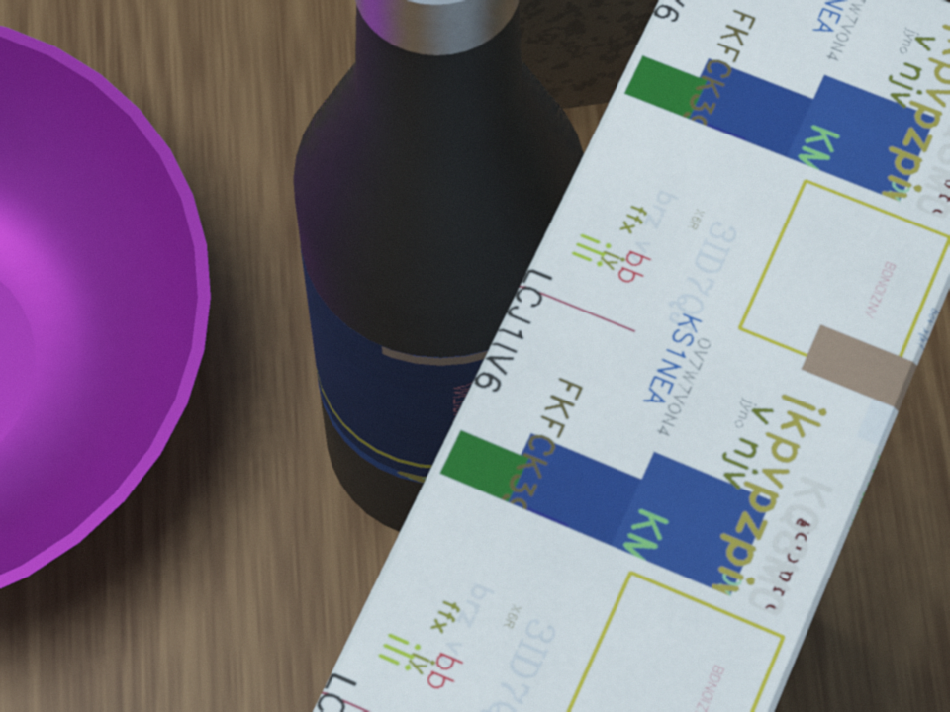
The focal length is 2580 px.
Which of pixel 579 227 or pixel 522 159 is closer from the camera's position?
pixel 579 227

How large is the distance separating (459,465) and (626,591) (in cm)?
2.9

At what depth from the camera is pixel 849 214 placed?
1.200 ft

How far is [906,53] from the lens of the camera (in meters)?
0.38

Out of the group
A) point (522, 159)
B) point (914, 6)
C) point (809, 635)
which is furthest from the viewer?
point (809, 635)

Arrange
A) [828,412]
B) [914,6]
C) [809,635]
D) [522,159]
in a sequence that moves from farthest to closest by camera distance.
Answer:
[809,635]
[522,159]
[914,6]
[828,412]

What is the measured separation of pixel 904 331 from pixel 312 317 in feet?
0.75

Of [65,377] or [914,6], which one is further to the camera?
[65,377]

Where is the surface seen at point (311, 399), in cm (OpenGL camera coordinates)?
(-4.2, -1.1, -65.5)

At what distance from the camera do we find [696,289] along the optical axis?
0.36 m

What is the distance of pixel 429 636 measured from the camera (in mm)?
341

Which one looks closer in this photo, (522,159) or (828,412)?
(828,412)

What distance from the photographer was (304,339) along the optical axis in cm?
66.2

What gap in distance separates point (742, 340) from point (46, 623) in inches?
12.42

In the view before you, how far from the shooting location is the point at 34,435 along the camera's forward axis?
2.120 ft

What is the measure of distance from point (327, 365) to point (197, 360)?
5.0cm

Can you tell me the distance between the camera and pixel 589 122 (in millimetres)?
687

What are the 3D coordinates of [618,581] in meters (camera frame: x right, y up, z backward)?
(0.019, -0.030, -0.344)

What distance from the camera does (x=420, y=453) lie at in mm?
586

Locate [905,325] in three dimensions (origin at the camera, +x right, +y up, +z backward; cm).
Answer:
(6.0, 0.4, -35.9)

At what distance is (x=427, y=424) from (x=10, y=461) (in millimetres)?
129

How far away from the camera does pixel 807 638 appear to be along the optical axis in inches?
24.84

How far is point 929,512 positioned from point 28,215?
0.24m
